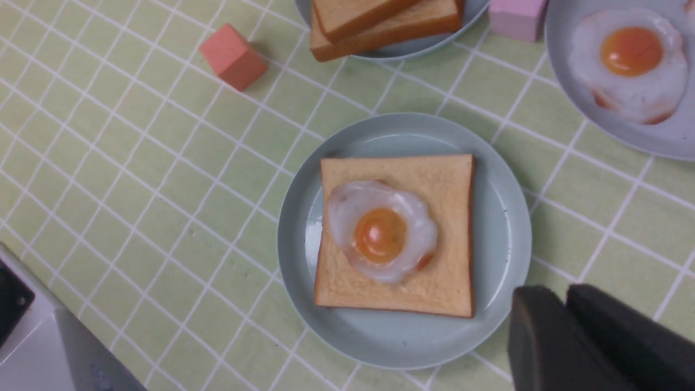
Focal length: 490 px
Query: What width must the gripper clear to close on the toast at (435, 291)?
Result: 11.0 centimetres
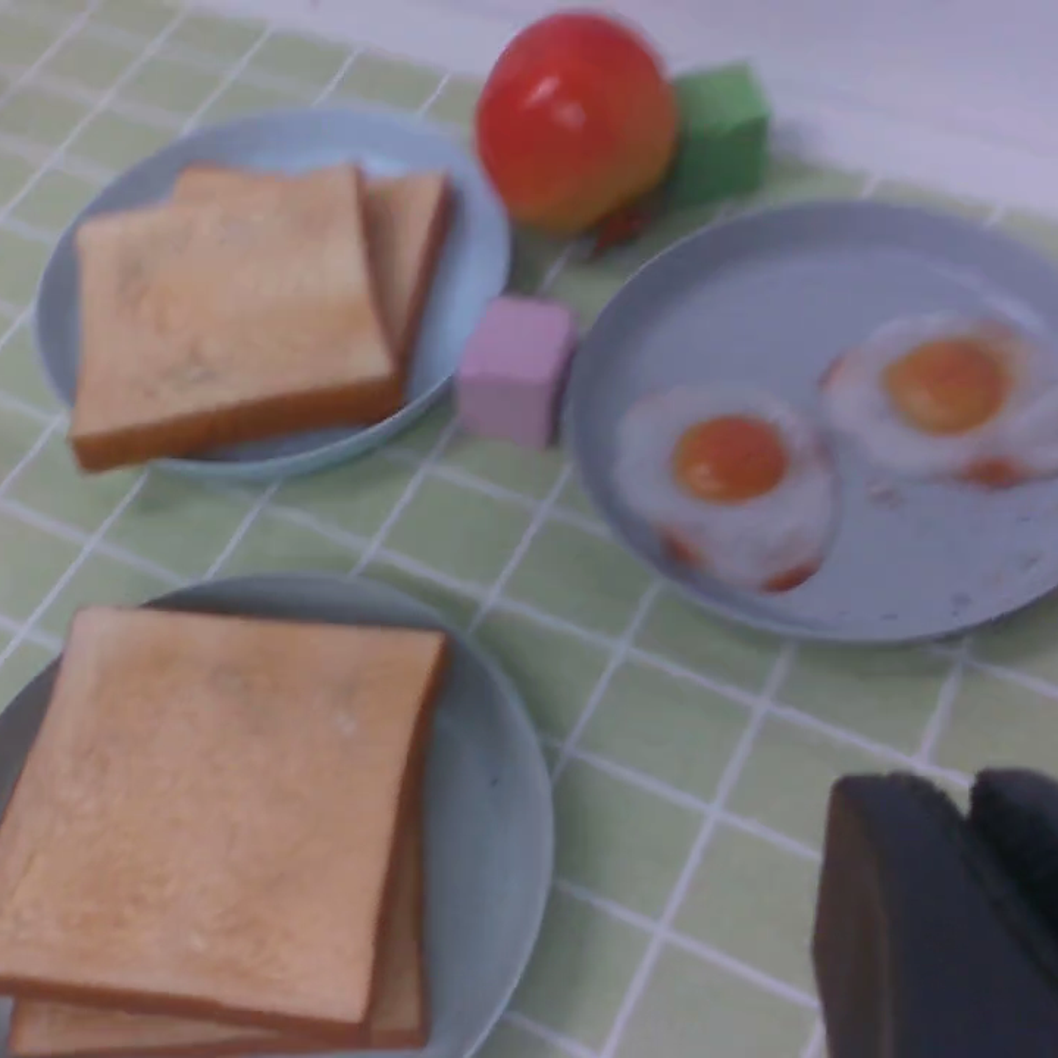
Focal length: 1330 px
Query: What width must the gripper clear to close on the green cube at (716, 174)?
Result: 3.4 centimetres
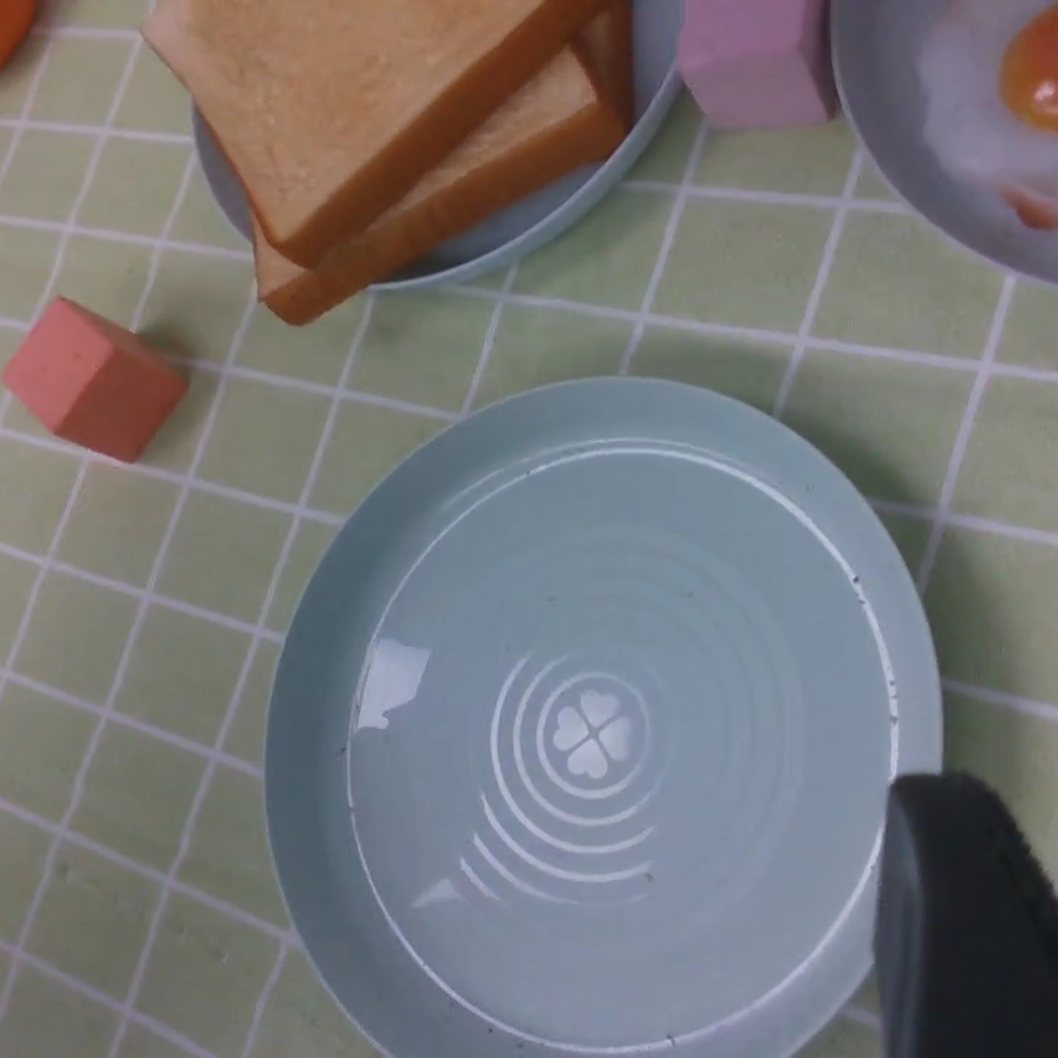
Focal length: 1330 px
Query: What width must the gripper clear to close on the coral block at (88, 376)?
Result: 5.0 centimetres
